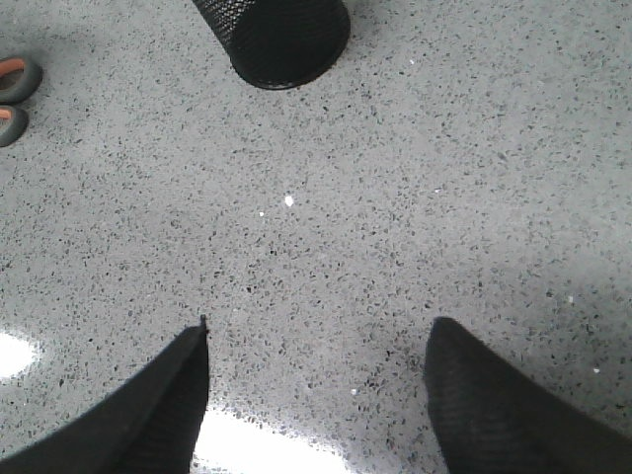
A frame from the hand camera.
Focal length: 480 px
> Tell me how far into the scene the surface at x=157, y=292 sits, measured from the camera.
281 mm
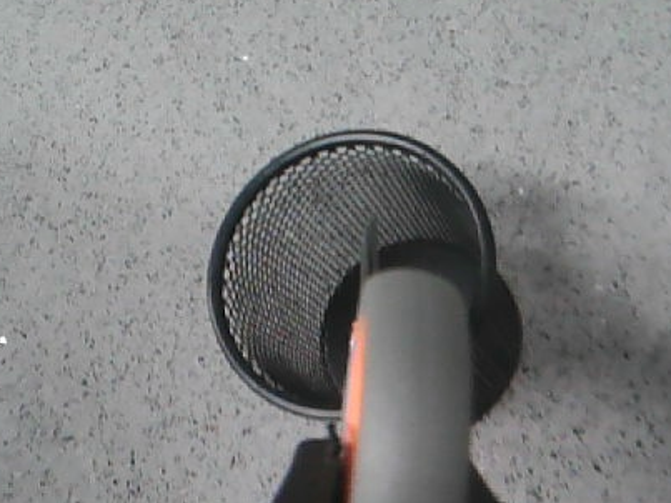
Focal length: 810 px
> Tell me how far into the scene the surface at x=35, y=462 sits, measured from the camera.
366 mm
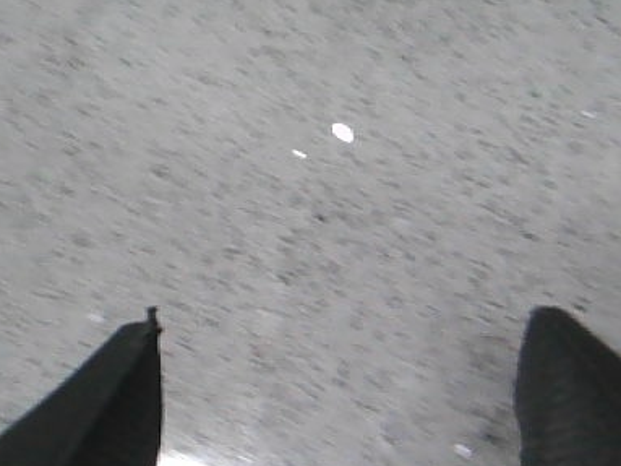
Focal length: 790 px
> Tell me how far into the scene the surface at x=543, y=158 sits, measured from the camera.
254 mm
